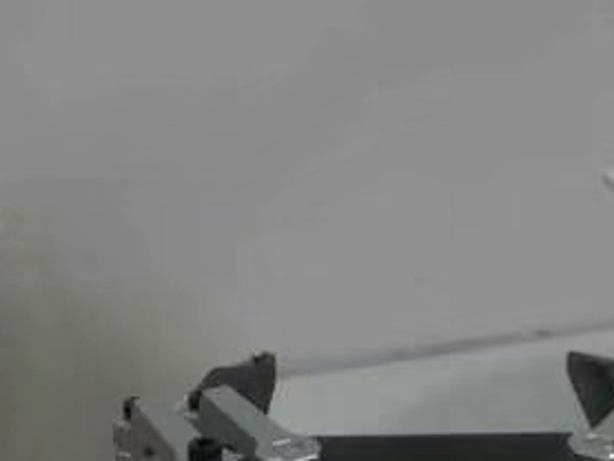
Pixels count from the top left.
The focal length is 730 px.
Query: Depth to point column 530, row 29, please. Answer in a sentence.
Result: The estimated depth of point column 530, row 29 from the camera is 616 millimeters.
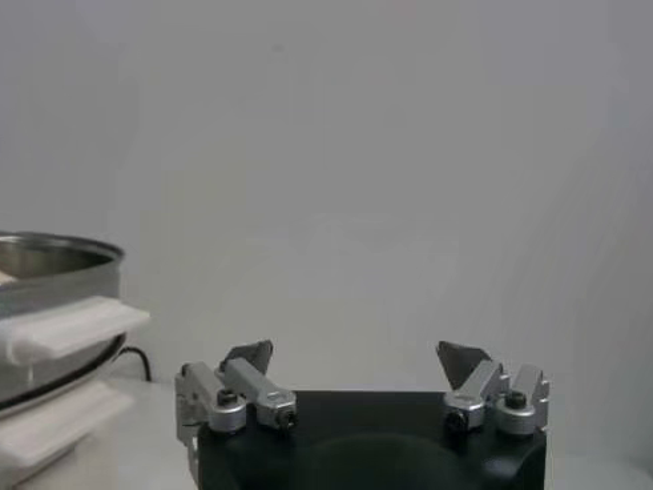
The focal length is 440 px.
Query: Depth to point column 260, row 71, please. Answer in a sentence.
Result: The estimated depth of point column 260, row 71 from the camera is 557 millimeters.
